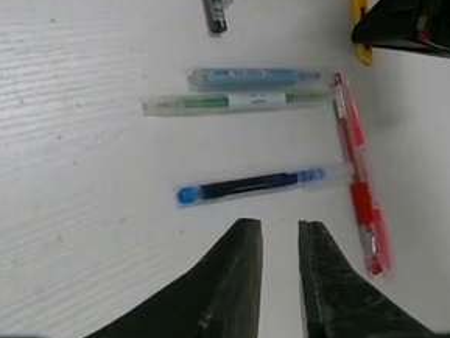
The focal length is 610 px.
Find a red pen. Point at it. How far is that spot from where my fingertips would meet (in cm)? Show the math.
Where the fingertips would meet: at (277, 230), depth ≈ 14.9 cm
Red pen: at (371, 225), depth ≈ 43.7 cm
Ahead = object depth − fingertip depth = 43.7 − 14.9 = 28.8 cm
Right of the fingertips ≈ 5.5 cm
Down from the fingertips ≈ 2.7 cm
Straight-line distance = √(ahead² + right² + down²) = √(28.8² + 5.5² + 2.7²) = 29.4 cm
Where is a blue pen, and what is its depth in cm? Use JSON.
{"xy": [206, 78], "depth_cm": 36.7}
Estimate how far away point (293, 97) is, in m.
0.418
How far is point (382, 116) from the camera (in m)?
0.488
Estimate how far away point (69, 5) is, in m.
0.327
